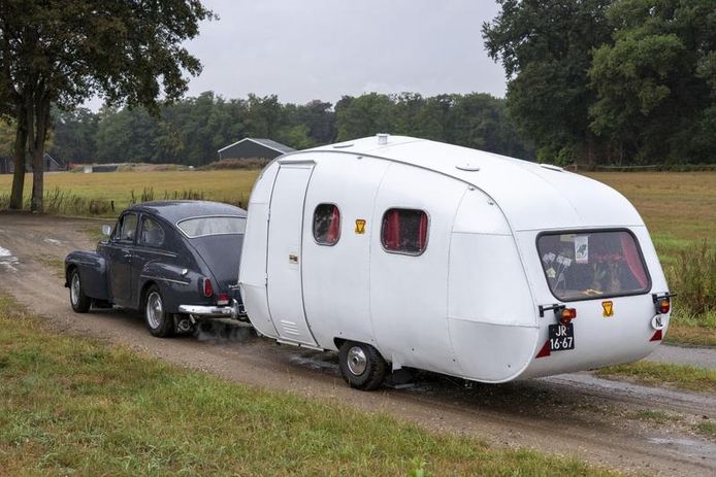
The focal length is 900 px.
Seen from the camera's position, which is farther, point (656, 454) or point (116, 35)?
point (116, 35)

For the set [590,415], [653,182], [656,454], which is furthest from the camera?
[653,182]

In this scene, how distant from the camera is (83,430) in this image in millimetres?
6840

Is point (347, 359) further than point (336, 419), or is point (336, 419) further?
point (347, 359)

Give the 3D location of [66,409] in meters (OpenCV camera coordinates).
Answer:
(-2.41, 1.41, 7.42)

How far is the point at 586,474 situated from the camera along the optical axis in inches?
240

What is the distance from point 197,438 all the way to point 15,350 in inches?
176

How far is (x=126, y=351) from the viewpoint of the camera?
10547mm

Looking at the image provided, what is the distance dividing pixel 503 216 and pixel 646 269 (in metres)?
1.74

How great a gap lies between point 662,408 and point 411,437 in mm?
3089

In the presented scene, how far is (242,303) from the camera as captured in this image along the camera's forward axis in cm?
1132

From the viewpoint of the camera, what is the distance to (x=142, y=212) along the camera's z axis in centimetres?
1338

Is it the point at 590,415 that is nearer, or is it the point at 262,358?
the point at 590,415

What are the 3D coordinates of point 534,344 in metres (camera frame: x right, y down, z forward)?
(1.52, 0.91, 7.74)

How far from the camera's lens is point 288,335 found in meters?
10.2

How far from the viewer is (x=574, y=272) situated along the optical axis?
324 inches

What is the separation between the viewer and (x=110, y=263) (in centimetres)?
1370

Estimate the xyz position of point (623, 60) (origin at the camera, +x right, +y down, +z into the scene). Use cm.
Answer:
(2276, -1529, 7700)

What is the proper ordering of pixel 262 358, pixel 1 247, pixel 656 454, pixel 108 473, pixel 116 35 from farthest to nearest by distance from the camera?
1. pixel 116 35
2. pixel 1 247
3. pixel 262 358
4. pixel 656 454
5. pixel 108 473

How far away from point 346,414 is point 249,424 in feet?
2.89

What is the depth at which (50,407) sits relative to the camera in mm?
7504

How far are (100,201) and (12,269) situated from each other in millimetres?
20822

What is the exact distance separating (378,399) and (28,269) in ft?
45.8
